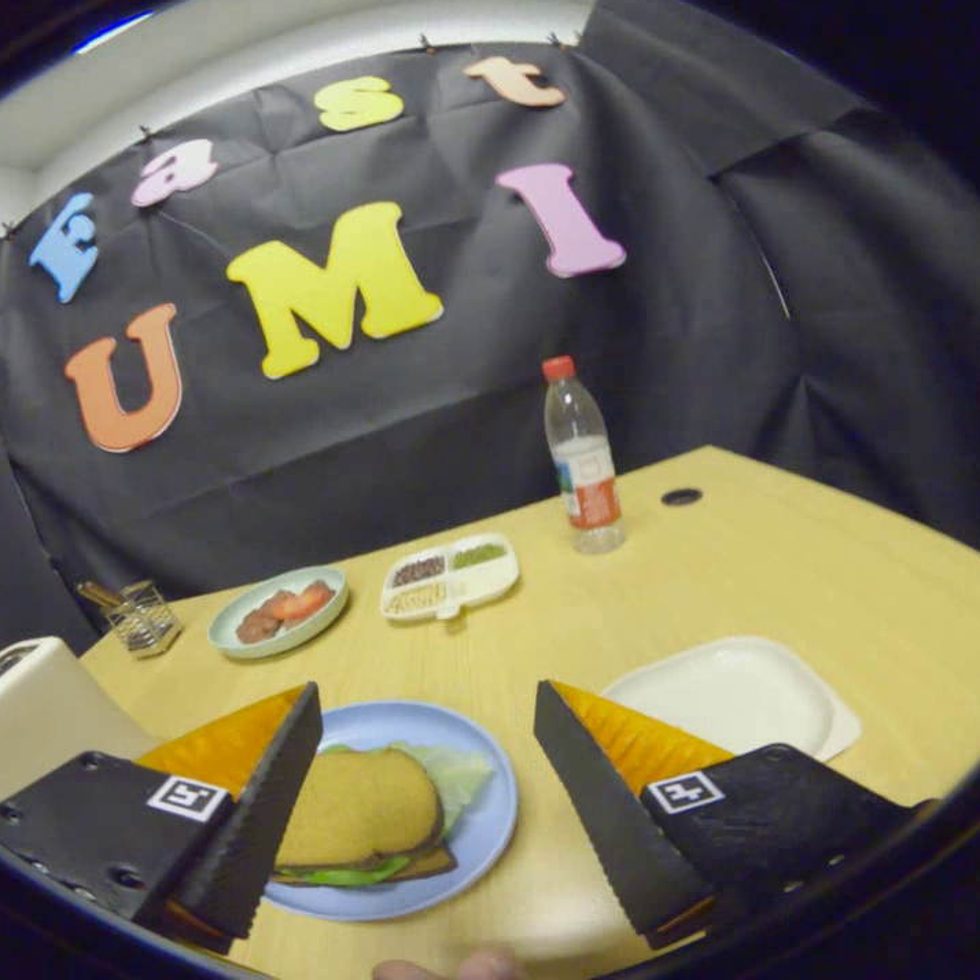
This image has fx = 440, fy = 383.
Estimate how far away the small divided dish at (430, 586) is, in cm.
50.5
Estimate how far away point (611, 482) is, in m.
0.429
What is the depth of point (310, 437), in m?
0.787
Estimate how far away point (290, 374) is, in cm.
76.7
